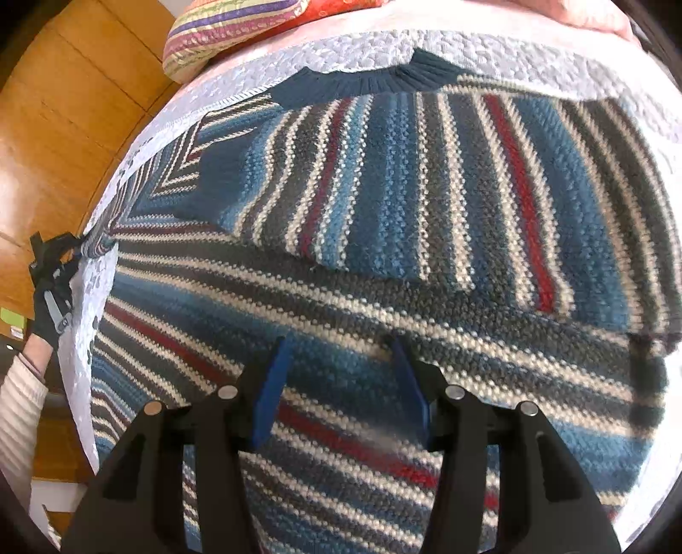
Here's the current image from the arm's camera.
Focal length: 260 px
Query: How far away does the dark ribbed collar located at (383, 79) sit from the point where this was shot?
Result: The camera sees the dark ribbed collar located at (383, 79) at a depth of 0.18 m.
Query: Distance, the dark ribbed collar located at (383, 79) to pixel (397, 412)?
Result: Going straight from the dark ribbed collar located at (383, 79) to pixel (397, 412) covers 0.25 m.
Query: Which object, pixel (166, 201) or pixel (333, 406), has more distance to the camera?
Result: Of the pair pixel (166, 201) and pixel (333, 406), the one farther out is pixel (166, 201).
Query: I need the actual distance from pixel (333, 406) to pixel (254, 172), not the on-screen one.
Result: The estimated distance from pixel (254, 172) to pixel (333, 406) is 0.17 m.
